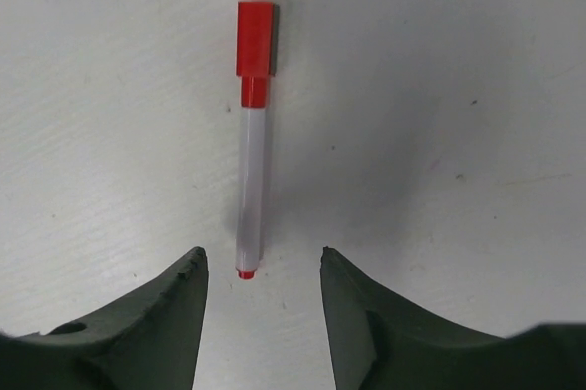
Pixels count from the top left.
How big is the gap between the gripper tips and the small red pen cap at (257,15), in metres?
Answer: approx 0.084 metres
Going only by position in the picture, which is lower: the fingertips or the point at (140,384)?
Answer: the point at (140,384)
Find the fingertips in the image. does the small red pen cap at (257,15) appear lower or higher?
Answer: higher
